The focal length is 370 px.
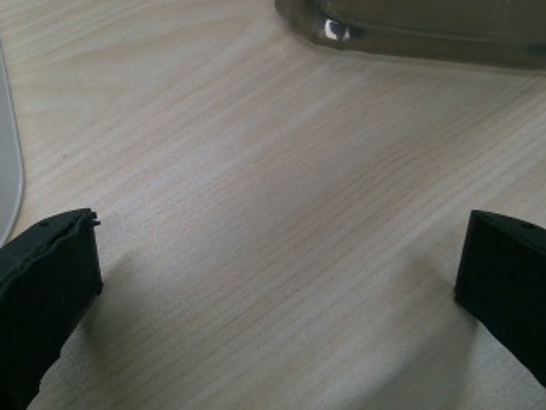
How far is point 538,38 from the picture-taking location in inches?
5.56

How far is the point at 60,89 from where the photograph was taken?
12.3 cm

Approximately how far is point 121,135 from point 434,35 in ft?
0.385

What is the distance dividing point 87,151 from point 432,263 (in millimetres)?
108

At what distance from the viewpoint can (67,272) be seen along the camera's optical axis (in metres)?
0.071

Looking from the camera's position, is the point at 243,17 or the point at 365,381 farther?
the point at 243,17

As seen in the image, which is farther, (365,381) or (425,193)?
(425,193)

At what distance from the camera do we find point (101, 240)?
101mm

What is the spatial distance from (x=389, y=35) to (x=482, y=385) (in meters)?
0.116

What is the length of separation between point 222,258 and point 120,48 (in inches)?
3.55

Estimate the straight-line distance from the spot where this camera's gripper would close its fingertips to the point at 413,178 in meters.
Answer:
0.045

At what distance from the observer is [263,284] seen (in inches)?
3.90

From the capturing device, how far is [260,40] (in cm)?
13.9

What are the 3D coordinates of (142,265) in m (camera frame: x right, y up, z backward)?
(-0.036, -0.017, -0.099)

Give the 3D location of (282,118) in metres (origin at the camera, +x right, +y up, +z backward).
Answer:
(0.003, 0.028, -0.123)

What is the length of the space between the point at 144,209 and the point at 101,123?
1.41 inches

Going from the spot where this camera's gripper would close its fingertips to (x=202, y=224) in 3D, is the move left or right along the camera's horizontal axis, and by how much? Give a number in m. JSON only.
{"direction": "left", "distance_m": 0.021}

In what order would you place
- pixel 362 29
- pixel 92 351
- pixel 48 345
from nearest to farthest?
pixel 48 345
pixel 92 351
pixel 362 29

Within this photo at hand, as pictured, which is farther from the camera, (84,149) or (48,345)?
(84,149)

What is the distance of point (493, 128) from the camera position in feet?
0.415

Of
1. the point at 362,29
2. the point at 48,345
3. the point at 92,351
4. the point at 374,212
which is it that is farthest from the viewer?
the point at 362,29

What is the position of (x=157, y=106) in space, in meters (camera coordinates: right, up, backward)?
(-0.039, 0.033, -0.122)

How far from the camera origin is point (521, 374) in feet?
0.308

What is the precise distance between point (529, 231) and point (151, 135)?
10.2cm

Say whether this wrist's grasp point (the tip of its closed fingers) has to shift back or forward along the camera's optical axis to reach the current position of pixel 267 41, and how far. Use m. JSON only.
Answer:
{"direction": "forward", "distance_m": 0.025}

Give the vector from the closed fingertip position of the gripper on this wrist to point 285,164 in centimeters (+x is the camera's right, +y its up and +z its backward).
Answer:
(0.3, 2.0, -0.2)

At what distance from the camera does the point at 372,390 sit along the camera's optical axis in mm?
90
